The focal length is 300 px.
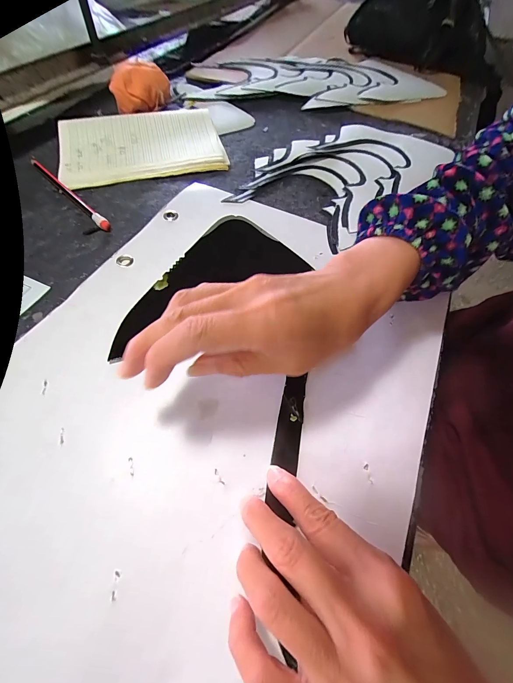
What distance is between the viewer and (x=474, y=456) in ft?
1.07

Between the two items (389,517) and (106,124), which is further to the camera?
(106,124)

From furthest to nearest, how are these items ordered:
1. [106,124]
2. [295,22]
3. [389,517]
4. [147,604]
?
[295,22]
[106,124]
[389,517]
[147,604]

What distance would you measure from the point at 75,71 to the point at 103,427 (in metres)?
0.56

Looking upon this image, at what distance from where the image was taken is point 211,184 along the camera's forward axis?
1.231 feet

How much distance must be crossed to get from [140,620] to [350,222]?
0.37 m

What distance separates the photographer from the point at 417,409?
0.750 feet

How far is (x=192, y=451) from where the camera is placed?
0.667 ft

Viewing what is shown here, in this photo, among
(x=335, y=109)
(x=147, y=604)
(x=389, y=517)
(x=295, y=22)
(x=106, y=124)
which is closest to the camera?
(x=147, y=604)

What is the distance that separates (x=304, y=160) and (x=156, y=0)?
3.762ft

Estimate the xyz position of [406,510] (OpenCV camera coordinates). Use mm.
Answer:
(96, 109, 192)

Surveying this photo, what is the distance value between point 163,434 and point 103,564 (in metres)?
0.08

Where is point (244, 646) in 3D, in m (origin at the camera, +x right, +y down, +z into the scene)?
(-0.005, 0.133, 0.130)

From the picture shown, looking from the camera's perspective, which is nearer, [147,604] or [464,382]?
[147,604]

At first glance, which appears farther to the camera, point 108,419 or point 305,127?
point 305,127

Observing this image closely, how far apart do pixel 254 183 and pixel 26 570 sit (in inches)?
15.99

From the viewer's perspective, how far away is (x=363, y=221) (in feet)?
0.81

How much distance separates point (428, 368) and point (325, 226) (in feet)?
0.62

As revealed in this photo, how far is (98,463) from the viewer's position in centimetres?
19.7

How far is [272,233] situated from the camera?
0.32m

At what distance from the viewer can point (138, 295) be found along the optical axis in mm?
275

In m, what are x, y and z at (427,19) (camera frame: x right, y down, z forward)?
(0.326, -0.614, 0.567)

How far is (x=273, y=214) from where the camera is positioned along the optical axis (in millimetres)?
348
